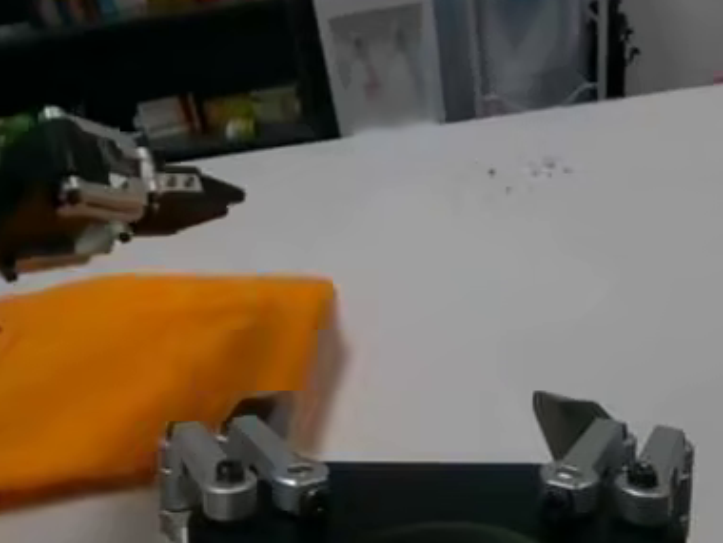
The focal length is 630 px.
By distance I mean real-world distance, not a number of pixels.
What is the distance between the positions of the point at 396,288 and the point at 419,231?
0.270 ft

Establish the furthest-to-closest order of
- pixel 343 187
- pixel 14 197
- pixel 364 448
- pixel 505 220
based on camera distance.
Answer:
pixel 343 187 → pixel 505 220 → pixel 364 448 → pixel 14 197

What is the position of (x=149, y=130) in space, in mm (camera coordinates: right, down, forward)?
(-671, -447, 2014)

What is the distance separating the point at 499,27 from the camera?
1892 mm

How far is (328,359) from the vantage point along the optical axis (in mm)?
408

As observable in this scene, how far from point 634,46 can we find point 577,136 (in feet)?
4.80

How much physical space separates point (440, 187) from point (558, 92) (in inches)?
61.26

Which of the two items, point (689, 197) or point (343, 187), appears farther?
point (343, 187)

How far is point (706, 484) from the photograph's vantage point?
28.2 cm

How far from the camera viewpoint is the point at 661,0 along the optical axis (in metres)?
1.82

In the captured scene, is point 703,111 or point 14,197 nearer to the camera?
point 14,197

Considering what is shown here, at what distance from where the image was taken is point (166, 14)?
1718mm

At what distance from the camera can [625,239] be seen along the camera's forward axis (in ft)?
1.52

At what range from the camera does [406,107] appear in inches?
67.08

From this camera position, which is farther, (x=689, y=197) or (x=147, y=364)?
(x=689, y=197)

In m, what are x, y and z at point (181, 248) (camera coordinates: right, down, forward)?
(-0.164, -0.021, 0.581)

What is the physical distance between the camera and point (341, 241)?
53.8 cm

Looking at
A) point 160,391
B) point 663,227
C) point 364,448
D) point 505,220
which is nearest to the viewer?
point 364,448

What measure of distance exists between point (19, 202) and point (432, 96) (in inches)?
59.50

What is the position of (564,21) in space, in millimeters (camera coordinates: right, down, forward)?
(614, -754, 1864)

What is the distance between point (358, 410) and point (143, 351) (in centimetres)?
17.1

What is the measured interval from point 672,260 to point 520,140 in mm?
265

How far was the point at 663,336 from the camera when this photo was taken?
1.208ft
